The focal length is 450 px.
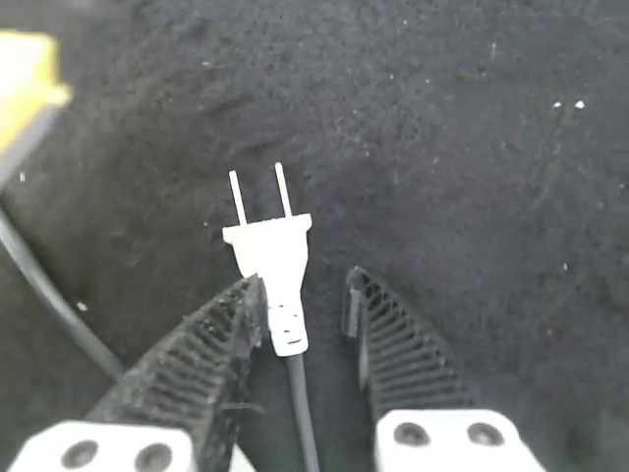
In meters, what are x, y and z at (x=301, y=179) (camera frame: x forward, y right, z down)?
(0.127, -0.002, -0.014)

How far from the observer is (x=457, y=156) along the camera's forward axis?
128 millimetres

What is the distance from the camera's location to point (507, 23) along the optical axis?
0.13 metres

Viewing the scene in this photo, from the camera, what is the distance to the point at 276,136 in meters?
0.13

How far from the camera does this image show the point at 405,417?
0.08 m

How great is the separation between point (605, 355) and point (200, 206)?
12.6 cm

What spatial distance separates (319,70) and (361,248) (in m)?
0.05

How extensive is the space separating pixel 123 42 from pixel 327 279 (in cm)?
8.7

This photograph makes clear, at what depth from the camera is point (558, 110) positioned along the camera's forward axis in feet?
0.42

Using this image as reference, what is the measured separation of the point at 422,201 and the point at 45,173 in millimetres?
107

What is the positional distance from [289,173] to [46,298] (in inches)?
3.02

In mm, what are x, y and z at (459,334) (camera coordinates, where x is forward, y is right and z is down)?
(130, 44, 31)

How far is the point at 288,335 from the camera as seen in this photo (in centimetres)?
12.6

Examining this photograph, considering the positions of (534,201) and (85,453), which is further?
(534,201)

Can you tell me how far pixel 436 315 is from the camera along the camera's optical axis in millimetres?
130

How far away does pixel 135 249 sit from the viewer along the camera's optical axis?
12.7cm

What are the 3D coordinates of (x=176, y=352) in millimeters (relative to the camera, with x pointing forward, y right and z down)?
(93, -28, 26)

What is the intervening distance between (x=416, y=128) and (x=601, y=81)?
5.5cm

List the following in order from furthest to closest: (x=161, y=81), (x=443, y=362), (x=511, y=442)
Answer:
(x=161, y=81) > (x=443, y=362) > (x=511, y=442)

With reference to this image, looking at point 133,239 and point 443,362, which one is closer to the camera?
point 443,362

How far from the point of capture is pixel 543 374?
13.1 cm

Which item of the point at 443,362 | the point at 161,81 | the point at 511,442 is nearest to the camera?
the point at 511,442
